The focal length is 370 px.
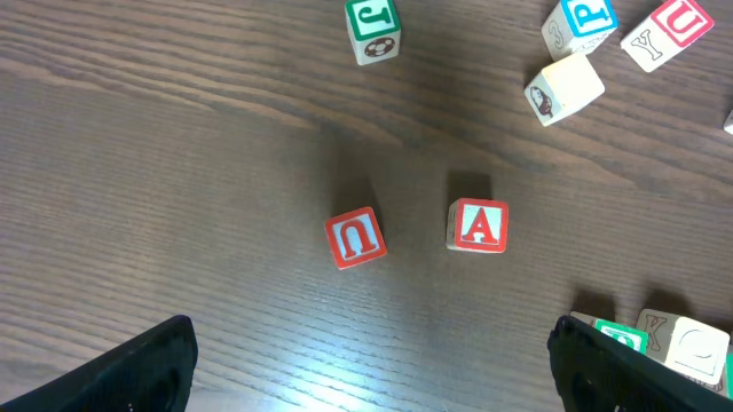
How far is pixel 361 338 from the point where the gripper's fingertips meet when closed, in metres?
0.154

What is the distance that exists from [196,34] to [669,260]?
36.3 centimetres

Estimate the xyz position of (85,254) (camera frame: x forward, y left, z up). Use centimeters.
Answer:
(25.0, 19.3, -3.3)

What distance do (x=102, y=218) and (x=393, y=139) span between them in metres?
0.207

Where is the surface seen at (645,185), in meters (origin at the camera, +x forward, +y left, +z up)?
(0.249, -0.187, 0.014)

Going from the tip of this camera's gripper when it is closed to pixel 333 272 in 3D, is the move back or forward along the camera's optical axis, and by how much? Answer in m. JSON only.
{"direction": "forward", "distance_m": 0.150}

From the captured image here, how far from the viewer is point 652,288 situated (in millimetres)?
240

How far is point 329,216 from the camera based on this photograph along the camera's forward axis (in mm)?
250

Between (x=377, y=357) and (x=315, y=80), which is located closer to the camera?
(x=377, y=357)

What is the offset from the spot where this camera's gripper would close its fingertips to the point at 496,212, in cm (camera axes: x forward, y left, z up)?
(12.3, -7.6, 3.0)

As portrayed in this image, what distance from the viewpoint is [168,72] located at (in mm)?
266

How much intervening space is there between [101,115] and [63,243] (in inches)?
3.66

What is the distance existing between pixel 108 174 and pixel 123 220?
0.035 metres

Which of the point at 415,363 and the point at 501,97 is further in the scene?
the point at 501,97

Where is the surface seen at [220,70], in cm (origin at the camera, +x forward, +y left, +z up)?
(26.5, 10.7, 9.8)

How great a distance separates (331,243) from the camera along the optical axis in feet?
0.713

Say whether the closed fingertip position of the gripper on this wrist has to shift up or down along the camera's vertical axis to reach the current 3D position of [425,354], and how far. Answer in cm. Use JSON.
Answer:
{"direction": "down", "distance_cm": 6.1}

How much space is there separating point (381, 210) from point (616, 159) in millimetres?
164

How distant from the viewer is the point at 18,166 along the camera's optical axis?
0.851 ft

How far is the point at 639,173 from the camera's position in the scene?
25.0 cm

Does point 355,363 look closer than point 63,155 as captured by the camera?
Yes

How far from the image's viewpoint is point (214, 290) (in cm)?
24.6

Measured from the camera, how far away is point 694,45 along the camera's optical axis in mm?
261

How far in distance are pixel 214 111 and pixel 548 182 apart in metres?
0.236

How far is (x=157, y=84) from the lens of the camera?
0.265m
